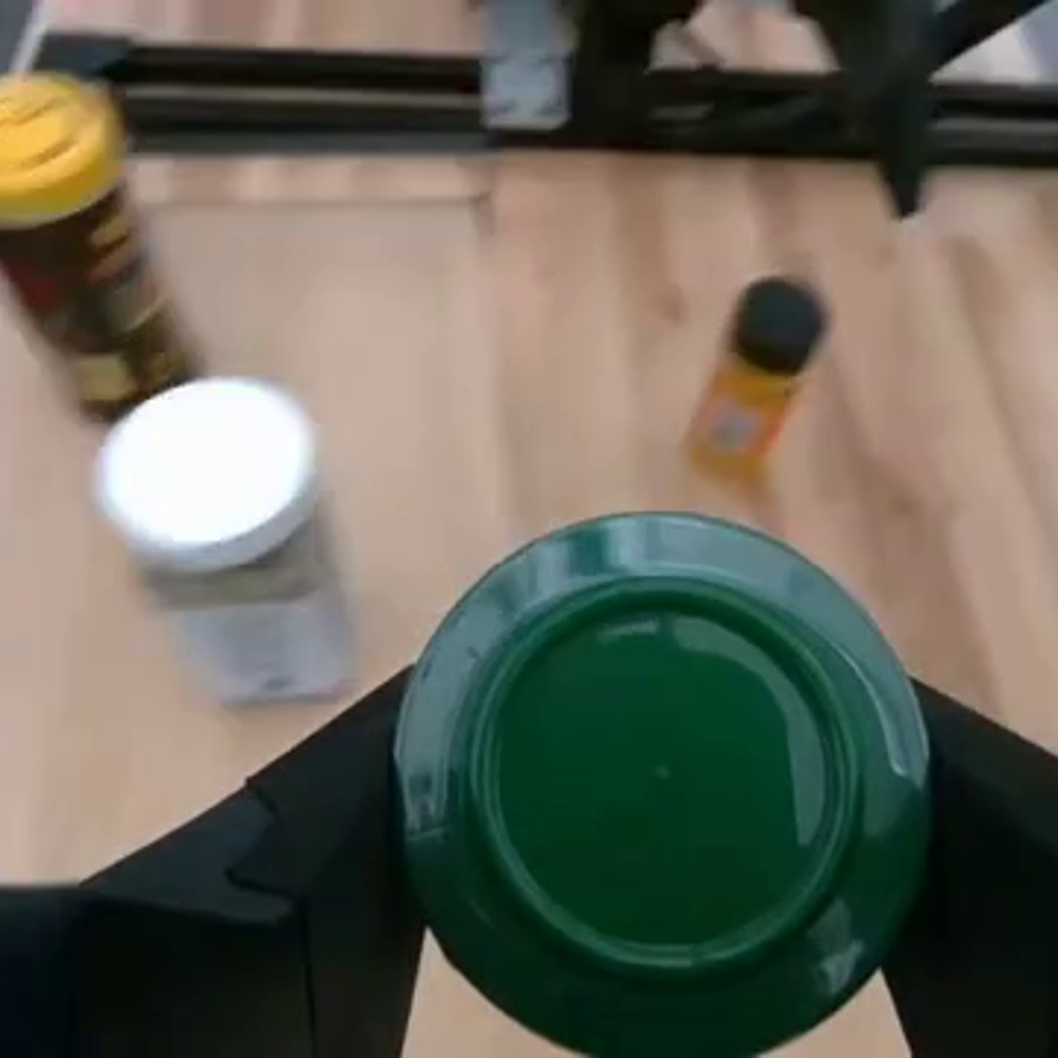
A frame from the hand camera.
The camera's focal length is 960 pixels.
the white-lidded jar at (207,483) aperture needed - 4 centimeters
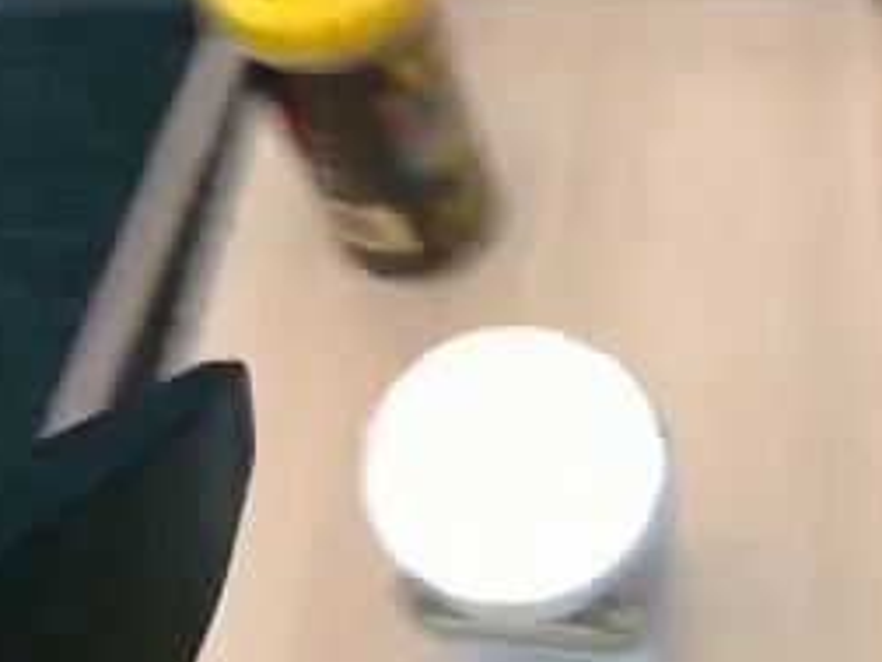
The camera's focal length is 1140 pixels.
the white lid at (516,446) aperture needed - 5 centimeters
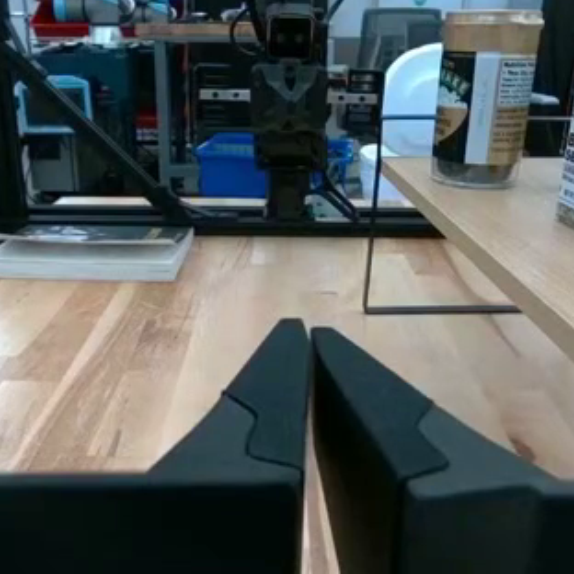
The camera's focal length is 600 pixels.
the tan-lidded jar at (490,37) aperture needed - 6 centimeters
